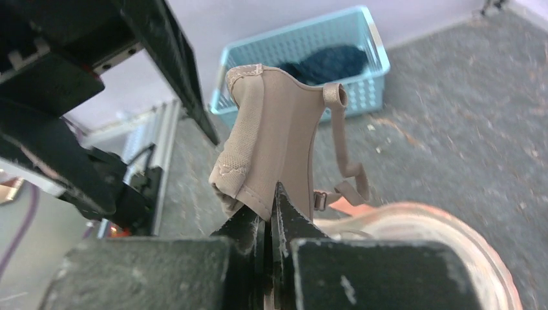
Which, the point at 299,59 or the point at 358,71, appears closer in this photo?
the point at 358,71

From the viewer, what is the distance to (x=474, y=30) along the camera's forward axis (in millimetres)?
512

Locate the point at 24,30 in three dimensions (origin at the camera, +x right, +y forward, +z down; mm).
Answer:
(-122, 137, -62)

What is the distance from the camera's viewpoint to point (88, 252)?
1.31 inches

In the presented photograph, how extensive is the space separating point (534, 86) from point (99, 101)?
85.6 centimetres

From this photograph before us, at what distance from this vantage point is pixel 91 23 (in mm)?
146

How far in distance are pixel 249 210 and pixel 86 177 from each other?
131 mm

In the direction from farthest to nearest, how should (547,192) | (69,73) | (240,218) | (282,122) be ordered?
(547,192) > (69,73) > (282,122) > (240,218)

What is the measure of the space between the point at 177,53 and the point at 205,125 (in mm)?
45

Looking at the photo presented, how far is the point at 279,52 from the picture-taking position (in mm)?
602

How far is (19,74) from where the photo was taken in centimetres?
14.7

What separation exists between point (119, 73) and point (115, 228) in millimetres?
353

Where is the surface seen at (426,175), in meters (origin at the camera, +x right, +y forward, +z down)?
(0.209, 0.379, 0.026)

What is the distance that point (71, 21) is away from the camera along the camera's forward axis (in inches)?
5.46

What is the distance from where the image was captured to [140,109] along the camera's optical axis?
71.2 cm

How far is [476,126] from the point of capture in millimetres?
397

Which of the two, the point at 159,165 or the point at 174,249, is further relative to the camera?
the point at 159,165
